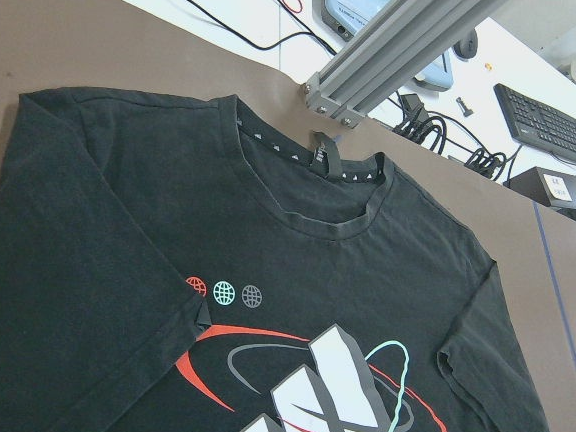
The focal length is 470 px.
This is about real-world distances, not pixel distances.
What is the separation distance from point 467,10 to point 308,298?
267mm

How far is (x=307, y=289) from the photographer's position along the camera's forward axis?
1.267 feet

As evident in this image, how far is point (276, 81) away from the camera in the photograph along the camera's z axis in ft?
1.54

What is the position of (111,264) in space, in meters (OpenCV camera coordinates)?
(-0.113, 0.031, 0.297)

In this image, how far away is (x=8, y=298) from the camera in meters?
0.26

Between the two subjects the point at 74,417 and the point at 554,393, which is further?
the point at 554,393

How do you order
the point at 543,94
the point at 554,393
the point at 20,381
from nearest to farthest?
the point at 20,381 → the point at 554,393 → the point at 543,94

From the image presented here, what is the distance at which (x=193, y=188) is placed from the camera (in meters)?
0.36

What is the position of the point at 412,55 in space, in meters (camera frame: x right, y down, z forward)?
(0.111, -0.143, 0.417)

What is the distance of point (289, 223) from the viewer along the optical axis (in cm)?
40.0

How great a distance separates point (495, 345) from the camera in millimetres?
479

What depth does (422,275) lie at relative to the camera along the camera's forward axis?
1.567ft

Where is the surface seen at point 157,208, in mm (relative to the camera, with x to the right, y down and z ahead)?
(-94, -5, 336)

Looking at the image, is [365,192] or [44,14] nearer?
[44,14]

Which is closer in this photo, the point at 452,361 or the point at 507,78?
the point at 452,361

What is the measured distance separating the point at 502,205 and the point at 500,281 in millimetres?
143

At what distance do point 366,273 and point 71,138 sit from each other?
0.889 ft

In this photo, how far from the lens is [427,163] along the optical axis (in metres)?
0.58

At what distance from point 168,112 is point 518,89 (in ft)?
3.48

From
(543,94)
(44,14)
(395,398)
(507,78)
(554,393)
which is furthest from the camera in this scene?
(543,94)

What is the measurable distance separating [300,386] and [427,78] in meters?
0.67

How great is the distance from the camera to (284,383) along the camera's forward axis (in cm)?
34.0

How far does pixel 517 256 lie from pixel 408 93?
14.06 inches
